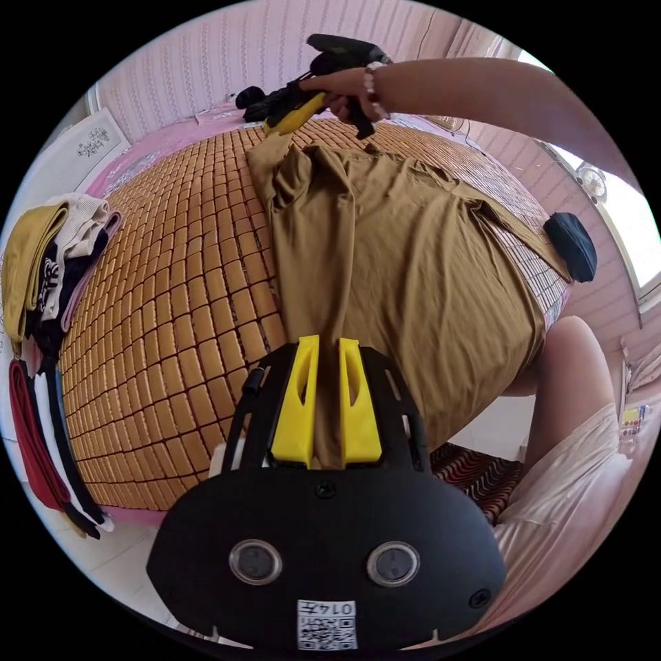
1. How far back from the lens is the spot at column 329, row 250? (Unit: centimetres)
about 22.2cm
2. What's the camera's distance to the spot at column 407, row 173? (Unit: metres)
about 0.324m
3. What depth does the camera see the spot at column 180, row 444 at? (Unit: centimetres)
about 14.8cm
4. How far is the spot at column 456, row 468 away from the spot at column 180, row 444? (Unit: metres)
about 0.515m
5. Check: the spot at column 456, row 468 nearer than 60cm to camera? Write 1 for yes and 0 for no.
1
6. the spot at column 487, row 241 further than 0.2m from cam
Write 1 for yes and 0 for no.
1
